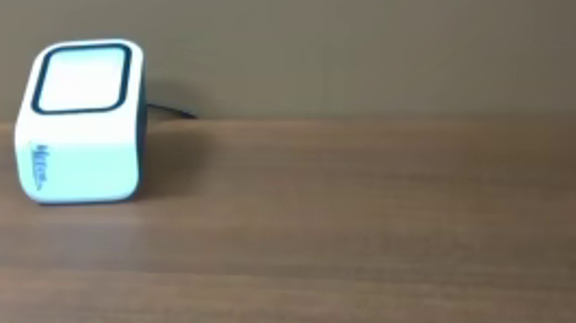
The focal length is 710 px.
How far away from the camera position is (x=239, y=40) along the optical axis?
1.963ft

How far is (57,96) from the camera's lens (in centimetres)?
50.7

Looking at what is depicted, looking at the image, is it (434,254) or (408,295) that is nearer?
(408,295)

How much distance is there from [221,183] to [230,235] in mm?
73

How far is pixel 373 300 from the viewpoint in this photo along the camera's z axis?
1.333 feet

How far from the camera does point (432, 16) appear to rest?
0.584 m

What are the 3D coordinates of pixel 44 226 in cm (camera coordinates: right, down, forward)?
(-17.1, 4.6, 47.8)

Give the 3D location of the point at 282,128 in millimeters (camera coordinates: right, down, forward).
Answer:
(-6, -28, 611)

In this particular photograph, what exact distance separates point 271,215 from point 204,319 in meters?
0.115

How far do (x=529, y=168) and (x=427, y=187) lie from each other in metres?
0.081

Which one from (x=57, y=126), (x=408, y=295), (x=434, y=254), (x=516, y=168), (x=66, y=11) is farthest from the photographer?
(x=66, y=11)

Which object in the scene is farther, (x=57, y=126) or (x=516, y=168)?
(x=516, y=168)

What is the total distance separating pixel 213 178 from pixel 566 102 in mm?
308

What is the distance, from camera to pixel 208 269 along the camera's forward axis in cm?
43.2

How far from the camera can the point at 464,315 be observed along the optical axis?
1.295ft

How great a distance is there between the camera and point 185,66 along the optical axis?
611mm

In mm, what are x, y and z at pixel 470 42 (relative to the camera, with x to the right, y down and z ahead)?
(148, -98, 593)

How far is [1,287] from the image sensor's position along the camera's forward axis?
0.418m

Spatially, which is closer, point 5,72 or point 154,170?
point 154,170

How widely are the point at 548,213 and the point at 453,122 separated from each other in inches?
5.95

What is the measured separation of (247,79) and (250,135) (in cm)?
5.2

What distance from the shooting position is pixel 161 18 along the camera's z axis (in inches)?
23.25

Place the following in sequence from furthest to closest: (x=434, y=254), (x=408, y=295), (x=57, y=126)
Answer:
(x=57, y=126)
(x=434, y=254)
(x=408, y=295)
